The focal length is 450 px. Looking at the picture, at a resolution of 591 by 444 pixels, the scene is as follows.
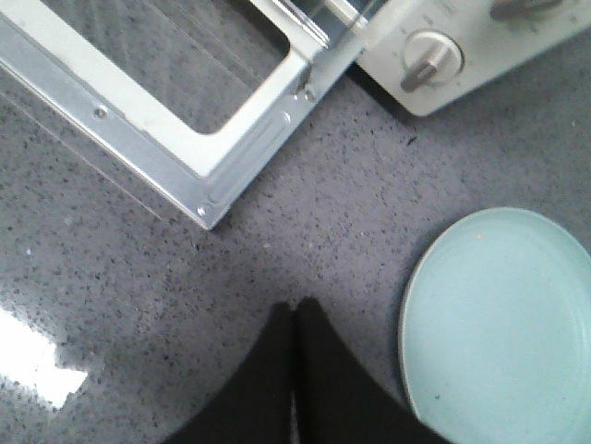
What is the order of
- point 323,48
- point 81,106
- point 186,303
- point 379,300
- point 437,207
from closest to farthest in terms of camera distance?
1. point 81,106
2. point 186,303
3. point 323,48
4. point 379,300
5. point 437,207

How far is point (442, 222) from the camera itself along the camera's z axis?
1.147 ft

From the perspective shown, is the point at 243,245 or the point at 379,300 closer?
the point at 243,245

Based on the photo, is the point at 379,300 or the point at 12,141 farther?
the point at 379,300

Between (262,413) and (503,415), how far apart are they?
0.329 m

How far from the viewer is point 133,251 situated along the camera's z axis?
265 millimetres

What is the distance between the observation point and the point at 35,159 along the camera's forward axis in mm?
256

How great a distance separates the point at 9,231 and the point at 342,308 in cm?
20.2

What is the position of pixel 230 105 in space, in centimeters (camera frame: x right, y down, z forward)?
(-4.6, -7.2, 30.5)

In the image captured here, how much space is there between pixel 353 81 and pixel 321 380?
30.0cm

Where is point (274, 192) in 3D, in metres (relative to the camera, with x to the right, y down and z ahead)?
(-0.016, -0.013, 0.305)

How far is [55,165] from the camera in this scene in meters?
0.259

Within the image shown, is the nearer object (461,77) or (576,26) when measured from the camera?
(576,26)

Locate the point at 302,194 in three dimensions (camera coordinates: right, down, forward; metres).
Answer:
(0.002, -0.012, 0.312)

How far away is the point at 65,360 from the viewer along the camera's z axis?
0.243 m

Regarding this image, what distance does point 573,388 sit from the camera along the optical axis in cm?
35.8

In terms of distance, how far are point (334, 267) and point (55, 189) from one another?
0.583 ft

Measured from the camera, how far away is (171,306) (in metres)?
0.267

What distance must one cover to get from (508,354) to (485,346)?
0.022m

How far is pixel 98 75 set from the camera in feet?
0.797

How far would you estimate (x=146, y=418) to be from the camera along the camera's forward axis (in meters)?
0.252

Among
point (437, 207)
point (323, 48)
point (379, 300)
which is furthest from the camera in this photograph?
point (437, 207)

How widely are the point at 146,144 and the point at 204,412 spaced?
201mm
